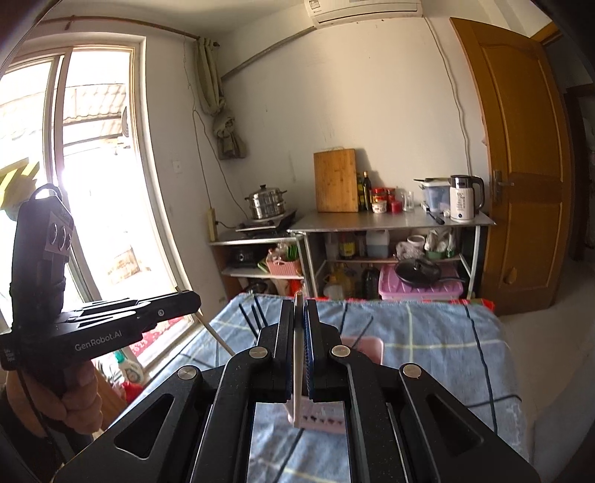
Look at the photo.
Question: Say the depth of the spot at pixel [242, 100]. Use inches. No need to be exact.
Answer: 62 inches

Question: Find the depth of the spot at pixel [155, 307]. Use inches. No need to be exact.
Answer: 6 inches

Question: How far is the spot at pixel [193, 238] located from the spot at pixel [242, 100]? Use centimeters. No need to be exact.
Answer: 121 centimeters

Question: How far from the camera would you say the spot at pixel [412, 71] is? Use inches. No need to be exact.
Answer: 41 inches

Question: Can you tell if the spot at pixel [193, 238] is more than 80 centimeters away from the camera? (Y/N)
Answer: Y

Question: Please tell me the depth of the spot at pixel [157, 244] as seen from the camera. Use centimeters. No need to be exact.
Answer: 137 centimeters

